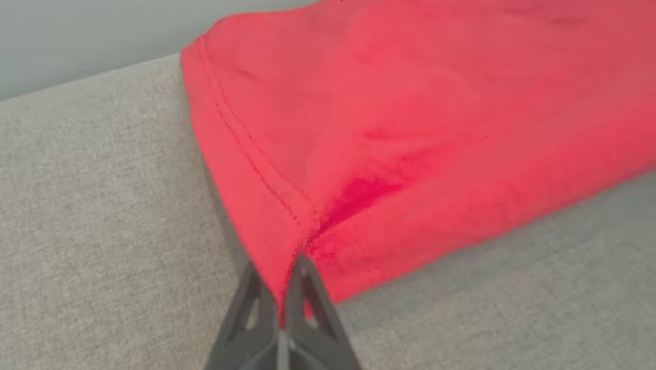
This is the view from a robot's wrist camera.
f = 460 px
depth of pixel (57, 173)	20.5 centimetres
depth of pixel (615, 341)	18.7 centimetres
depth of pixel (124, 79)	24.8 centimetres
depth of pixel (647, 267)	20.9 centimetres
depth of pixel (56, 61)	47.7 centimetres
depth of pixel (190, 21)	52.7 centimetres
